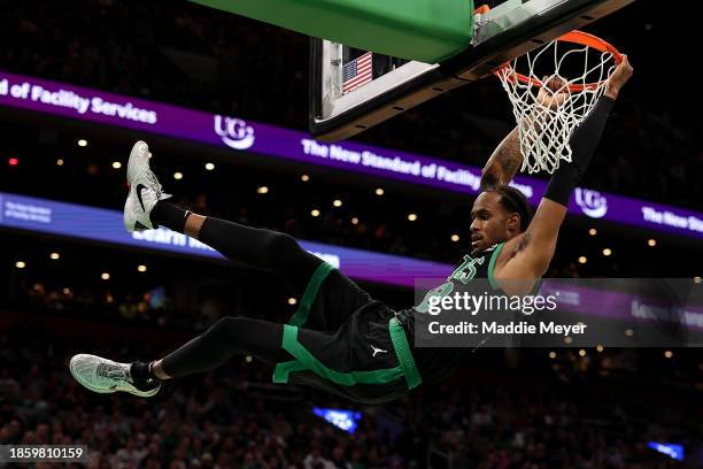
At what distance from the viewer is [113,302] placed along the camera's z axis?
853 inches

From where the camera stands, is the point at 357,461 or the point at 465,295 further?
the point at 357,461

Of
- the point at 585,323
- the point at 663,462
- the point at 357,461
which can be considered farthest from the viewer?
the point at 585,323

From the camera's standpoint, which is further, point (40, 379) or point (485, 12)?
point (40, 379)

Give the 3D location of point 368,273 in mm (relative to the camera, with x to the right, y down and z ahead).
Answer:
(331, 765, 20781)

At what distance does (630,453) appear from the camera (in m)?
19.5

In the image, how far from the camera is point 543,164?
20.2 feet

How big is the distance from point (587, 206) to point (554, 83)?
48.4ft

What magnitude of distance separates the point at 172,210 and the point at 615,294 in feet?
62.2

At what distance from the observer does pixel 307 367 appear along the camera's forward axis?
5.53 metres

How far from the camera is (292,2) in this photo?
5312 mm

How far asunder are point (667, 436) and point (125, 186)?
12.1 m

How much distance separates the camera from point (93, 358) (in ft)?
19.9

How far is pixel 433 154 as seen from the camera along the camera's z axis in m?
20.5

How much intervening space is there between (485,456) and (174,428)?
18.6ft

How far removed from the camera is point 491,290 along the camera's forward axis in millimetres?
5527

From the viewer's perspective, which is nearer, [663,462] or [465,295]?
[465,295]

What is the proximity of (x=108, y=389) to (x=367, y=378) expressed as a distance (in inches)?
61.9

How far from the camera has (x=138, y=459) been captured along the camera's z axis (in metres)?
12.7

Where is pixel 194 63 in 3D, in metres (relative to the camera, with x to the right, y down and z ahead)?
(-3.27, -3.55, 21.80)

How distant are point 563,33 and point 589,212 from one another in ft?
51.7

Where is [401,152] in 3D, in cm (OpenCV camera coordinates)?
(96, -158, 2009)

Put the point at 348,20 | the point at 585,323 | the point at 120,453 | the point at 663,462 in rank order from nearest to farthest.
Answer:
the point at 348,20
the point at 120,453
the point at 663,462
the point at 585,323
